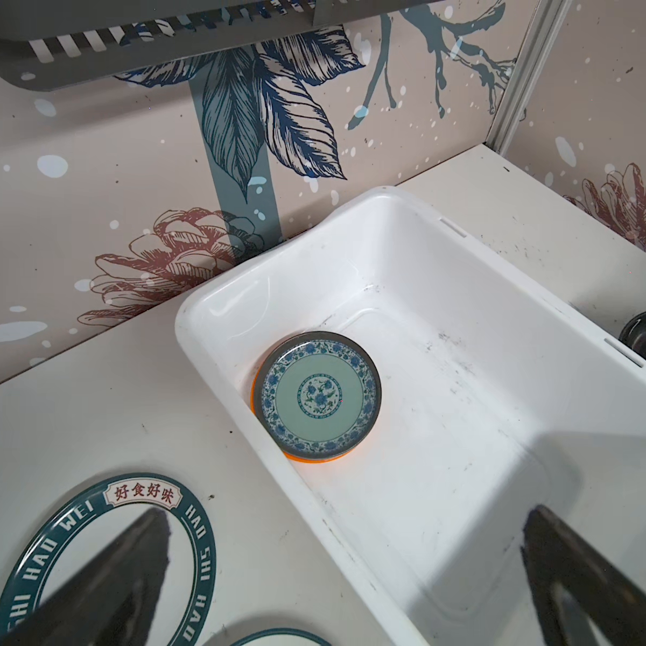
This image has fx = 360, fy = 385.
Query: how much distance between gripper fingers and the orange plate near x=306, y=459
Report lengths in cm. Roughly is fine. Return JSON.
Result: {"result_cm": 32}
